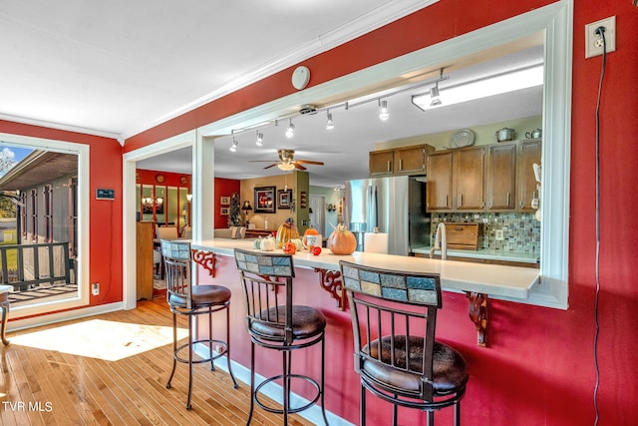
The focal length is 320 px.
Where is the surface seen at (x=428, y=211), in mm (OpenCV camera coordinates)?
(1438, -26, 4230)

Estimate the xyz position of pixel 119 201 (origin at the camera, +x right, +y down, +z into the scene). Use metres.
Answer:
(-2.73, -0.16, 4.38)

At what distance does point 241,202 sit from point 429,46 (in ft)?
29.8

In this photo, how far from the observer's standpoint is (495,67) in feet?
7.58

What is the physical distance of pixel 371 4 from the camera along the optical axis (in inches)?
65.7

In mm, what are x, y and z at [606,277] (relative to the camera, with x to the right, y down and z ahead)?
(1032, 233, 1152)

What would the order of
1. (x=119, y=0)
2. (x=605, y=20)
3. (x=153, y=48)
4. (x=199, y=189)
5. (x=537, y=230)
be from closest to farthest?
(x=605, y=20), (x=119, y=0), (x=153, y=48), (x=199, y=189), (x=537, y=230)

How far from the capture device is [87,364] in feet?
9.00

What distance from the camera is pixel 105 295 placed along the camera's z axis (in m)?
4.24

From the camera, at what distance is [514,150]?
11.7ft

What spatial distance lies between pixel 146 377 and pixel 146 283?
2.55 meters

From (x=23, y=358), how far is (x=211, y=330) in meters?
1.71

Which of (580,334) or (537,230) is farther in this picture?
(537,230)

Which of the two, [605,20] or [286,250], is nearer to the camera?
[605,20]

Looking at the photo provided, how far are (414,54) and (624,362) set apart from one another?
60.3 inches

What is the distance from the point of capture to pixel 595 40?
46.3 inches

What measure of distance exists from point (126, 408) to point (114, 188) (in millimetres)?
3117

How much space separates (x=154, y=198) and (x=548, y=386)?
28.1 feet

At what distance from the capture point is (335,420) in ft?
6.38

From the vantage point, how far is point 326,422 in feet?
6.32

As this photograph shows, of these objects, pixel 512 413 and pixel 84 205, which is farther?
pixel 84 205

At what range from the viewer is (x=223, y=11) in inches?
67.8

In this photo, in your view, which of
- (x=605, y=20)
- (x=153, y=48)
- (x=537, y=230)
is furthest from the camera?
(x=537, y=230)
